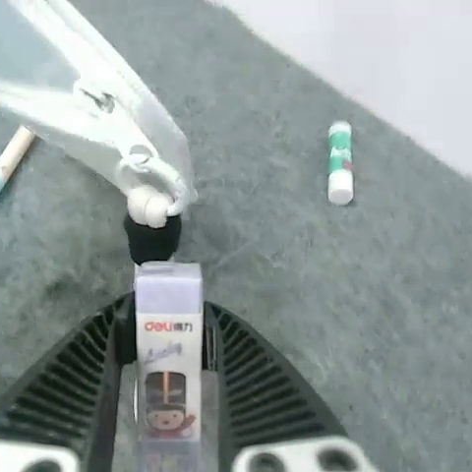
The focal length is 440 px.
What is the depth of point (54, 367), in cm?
9.6
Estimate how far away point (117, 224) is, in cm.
32.7
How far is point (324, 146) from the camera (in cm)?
40.4
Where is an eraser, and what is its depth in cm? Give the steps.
Position in the image: (168, 343)
Opposite edges: (137, 365), (202, 365)
Size in the image = 202 - 137 = 65 px
Actual size ≈ 1.8 cm
Depth = focal length * actual size / size in the image = 440 * 1.8 / 65 = 12.2 cm
